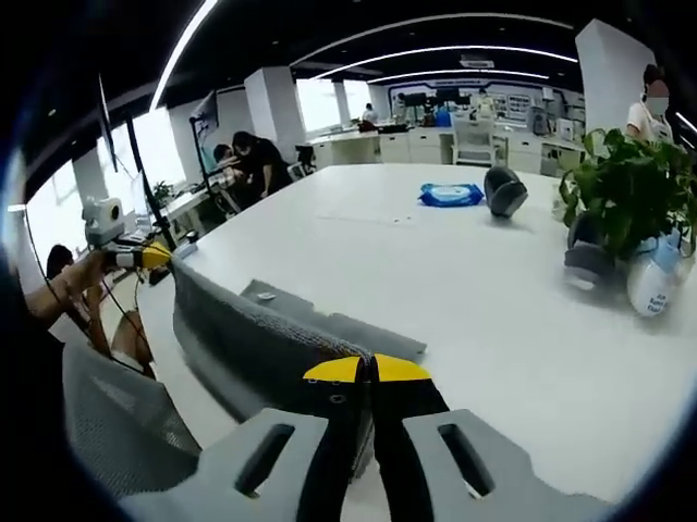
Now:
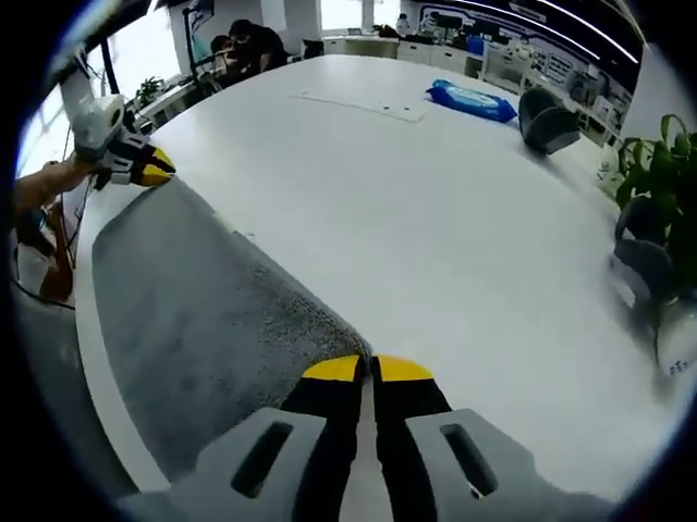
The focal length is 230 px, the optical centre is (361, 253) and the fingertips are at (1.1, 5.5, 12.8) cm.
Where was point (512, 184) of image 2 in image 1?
[485, 250]
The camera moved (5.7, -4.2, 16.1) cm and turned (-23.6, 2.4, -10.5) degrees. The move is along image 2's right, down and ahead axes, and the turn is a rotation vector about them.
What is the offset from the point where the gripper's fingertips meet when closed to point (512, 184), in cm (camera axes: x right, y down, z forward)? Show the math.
Same point in image 1: (485, 250)
Lens distortion: too large to triangulate
Depth by eye ~ 21.7 cm
Right of the camera ~ 17.6 cm
Down from the camera ~ -8.0 cm
From the fingertips = (right, down, depth) - fingertips = (17.6, -8.0, 21.7) - (1.1, 5.5, 12.8) = (16.5, -13.5, 8.9) cm
Between the fingers? no
